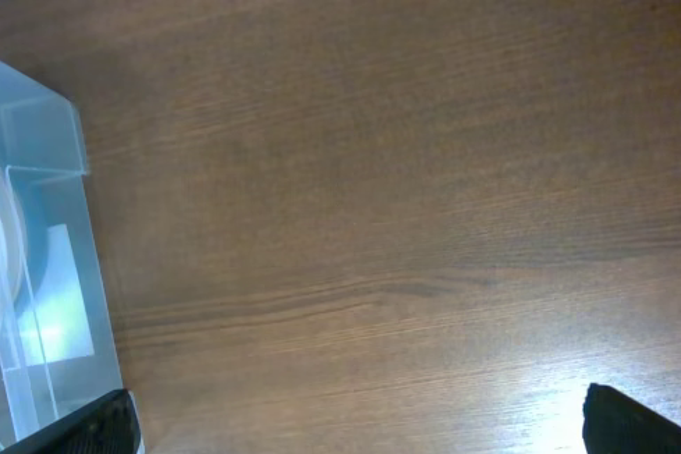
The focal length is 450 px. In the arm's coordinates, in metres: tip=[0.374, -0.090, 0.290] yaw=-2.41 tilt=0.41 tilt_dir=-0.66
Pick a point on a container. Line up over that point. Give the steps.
Container: pixel (24, 371)
Where the gripper would land: (377, 280)
Gap right in the image ≈ -0.223 m
Gap up in the image ≈ -0.050 m
Image right, in the arm's axes = (cos(yaw), sin(yaw)) = (cos(-2.41), sin(-2.41)) = (-0.744, -0.668)
Image up, in the arm's axes = (-sin(yaw), cos(yaw)) = (0.668, -0.744)
Move = gap right * image right + gap up * image up = -0.223 * (-0.744, -0.668) + (-0.050) * (0.668, -0.744) = (0.133, 0.186) m
New position = tip + move = (0.374, -0.090) + (0.133, 0.186) = (0.507, 0.096) m
Length of the move = sqrt(0.133^2 + 0.186^2) = 0.229 m
Already lined up (within 0.02 m)? 0.229 >= 0.02, so no
